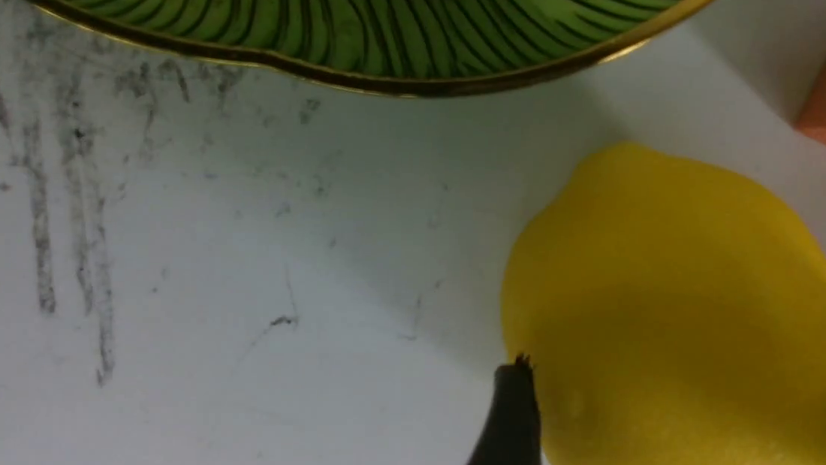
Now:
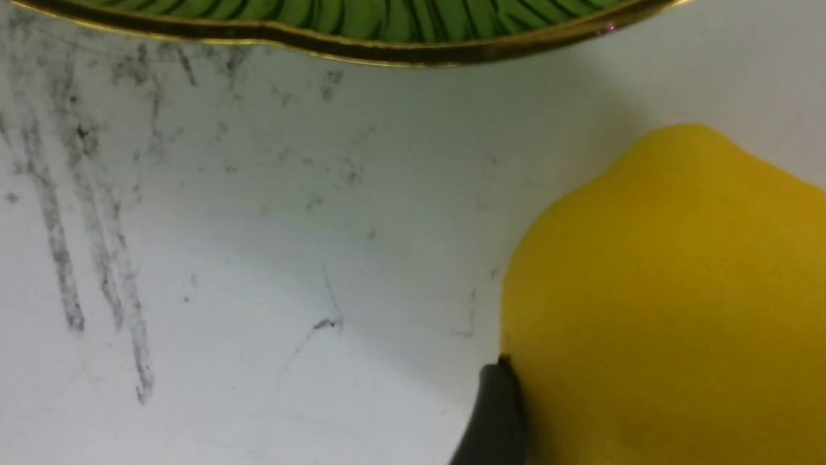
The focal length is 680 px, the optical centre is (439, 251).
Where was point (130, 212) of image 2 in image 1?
[113, 208]
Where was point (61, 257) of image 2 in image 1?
[42, 244]
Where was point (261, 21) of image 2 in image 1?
[261, 49]
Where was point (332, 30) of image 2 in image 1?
[319, 61]
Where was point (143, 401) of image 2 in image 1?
[102, 383]
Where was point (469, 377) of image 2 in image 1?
[407, 378]
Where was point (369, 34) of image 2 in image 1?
[350, 67]
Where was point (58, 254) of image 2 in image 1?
[40, 241]
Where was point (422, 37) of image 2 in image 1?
[393, 73]
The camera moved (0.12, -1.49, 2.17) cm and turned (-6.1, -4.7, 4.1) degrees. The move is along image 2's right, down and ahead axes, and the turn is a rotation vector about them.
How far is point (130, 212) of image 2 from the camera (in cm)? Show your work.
In image 1: (113, 208)
Lens distortion: small
Corrected for the turn = (113, 208) rotated by (6.1, 4.7, -4.1) degrees = (171, 158)
Parallax in y = 158 - 212 = -54 px
Pixels from centre = 158 - 251 = -93 px
Depth = (focal length · move down - pixels from centre · move ahead) / parallax = (680 · (-1.49) - (-93) · 2.17) / (-54) = (-1013.2 - (-201.81)) / (-54) = -811.39 / (-54) = 15.0 cm
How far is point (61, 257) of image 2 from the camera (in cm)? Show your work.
In image 1: (42, 244)
Lens distortion: small
Corrected for the turn = (42, 244) rotated by (6.1, 4.7, -4.1) degrees = (110, 199)
Parallax in y = 199 - 257 = -58 px
Pixels from centre = 199 - 251 = -52 px
Depth = (focal length · move down - pixels from centre · move ahead) / parallax = (680 · (-1.49) - (-52) · 2.17) / (-58) = (-1013.2 - (-112.84)) / (-58) = -900.36 / (-58) = 15.5 cm
